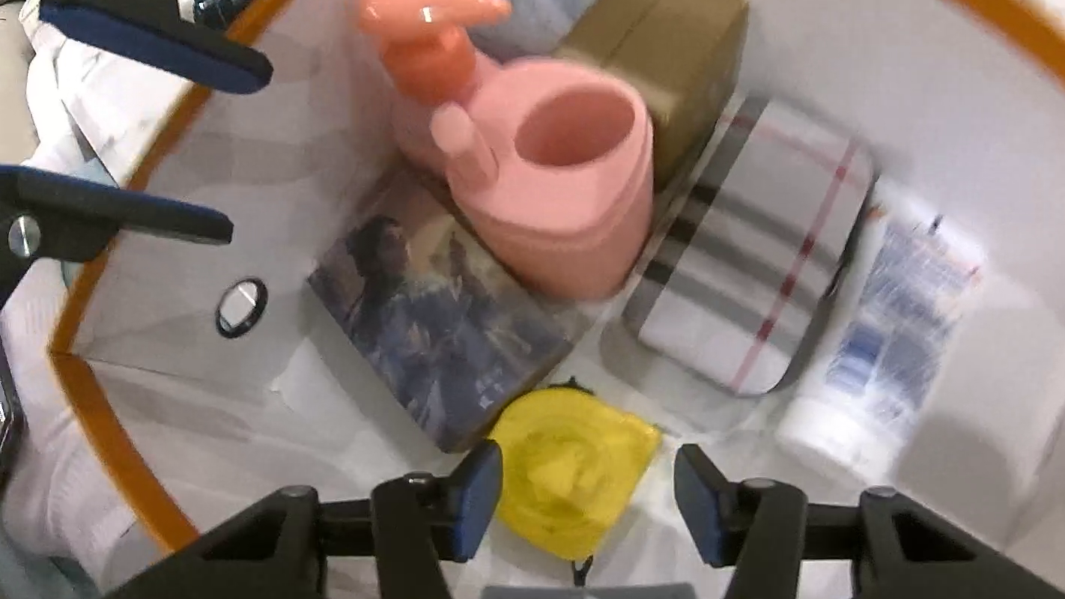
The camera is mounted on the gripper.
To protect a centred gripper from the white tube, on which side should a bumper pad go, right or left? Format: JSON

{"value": "right"}

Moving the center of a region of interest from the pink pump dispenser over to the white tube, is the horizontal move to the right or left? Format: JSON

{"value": "right"}

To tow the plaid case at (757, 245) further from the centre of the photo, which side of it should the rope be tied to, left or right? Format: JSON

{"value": "right"}

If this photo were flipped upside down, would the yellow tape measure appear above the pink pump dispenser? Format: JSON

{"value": "yes"}

